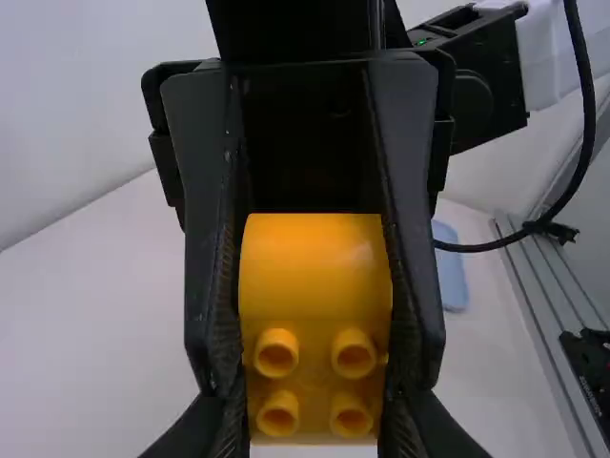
sensor-to-point at 293,182 distance: 12.0 cm
3D distance between the point at 504,121 and the point at 178,93: 16.5 cm
the point at 229,43 depth from viewpoint: 11.3 cm
sensor-to-point at 424,167 distance: 7.4 cm
closest to lens, the point at 178,93 or the point at 504,121: The point at 178,93
range to the point at 366,301: 7.2 cm
the point at 403,127 distance from viewpoint: 8.0 cm
